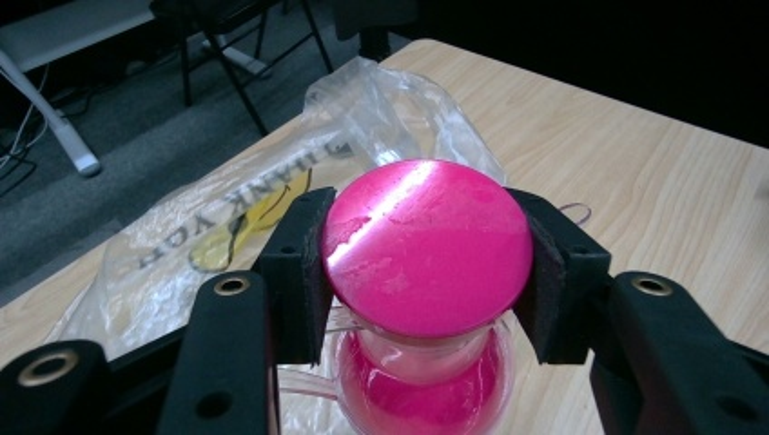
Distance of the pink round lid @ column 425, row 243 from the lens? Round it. around 8 centimetres
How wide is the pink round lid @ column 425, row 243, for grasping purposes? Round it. around 5 centimetres
